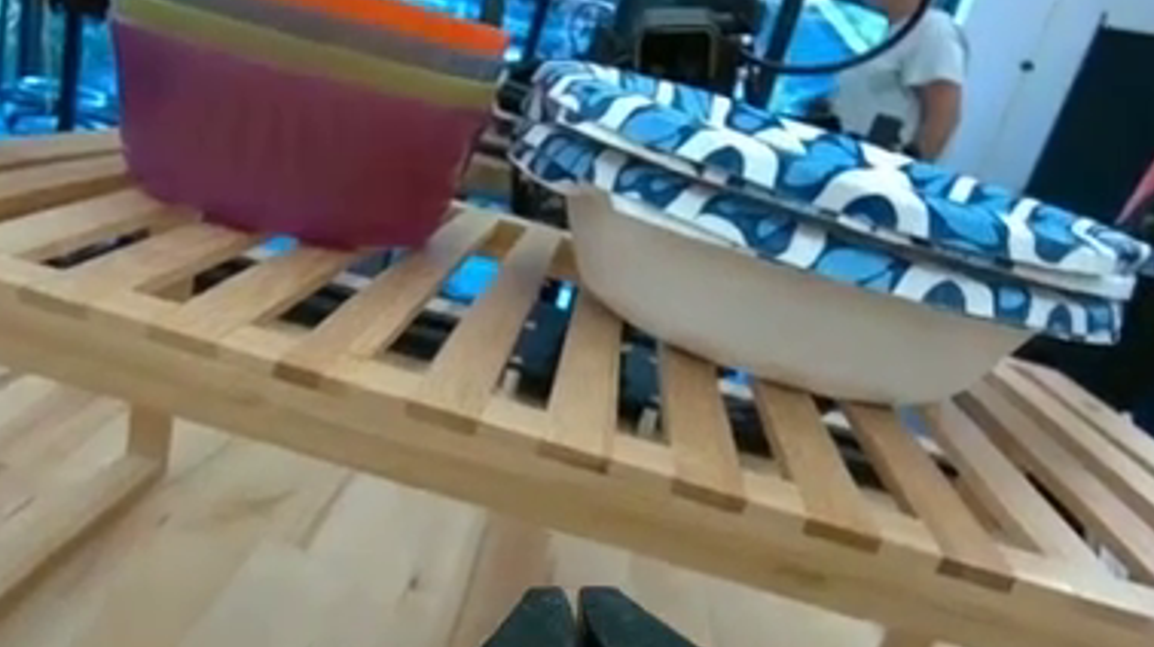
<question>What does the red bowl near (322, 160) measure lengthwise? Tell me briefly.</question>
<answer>Measured along its longest side, the red bowl near (322, 160) is about 9.8 centimetres.</answer>
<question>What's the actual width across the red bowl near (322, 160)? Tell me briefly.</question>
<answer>To fit around the red bowl near (322, 160), the fingers should spread 4.5 centimetres.</answer>
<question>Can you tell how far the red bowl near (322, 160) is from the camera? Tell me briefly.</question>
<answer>The range from the camera to the red bowl near (322, 160) is 27.5 centimetres.</answer>
